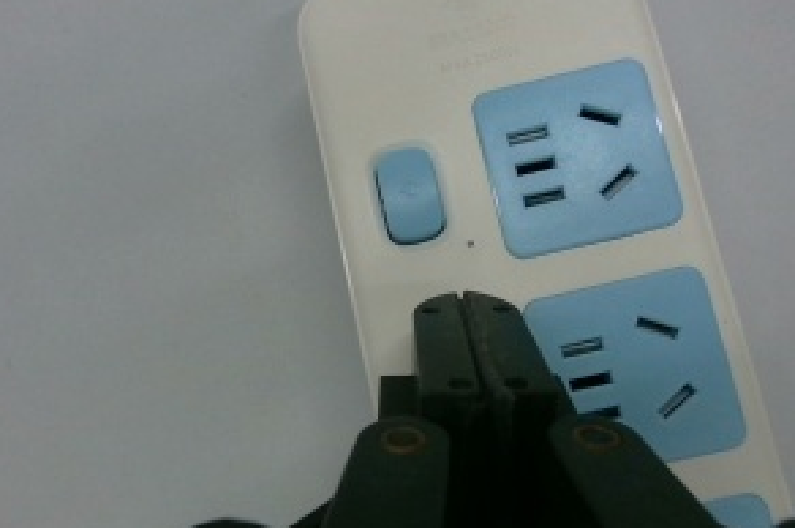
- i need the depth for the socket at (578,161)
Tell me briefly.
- Its depth is about 11.3 cm.
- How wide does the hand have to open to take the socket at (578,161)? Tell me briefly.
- Maybe 3.4 cm.
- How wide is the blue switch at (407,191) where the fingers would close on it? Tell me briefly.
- My estimate is 1.2 cm.
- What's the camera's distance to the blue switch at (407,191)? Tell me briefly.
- Around 11.4 cm.
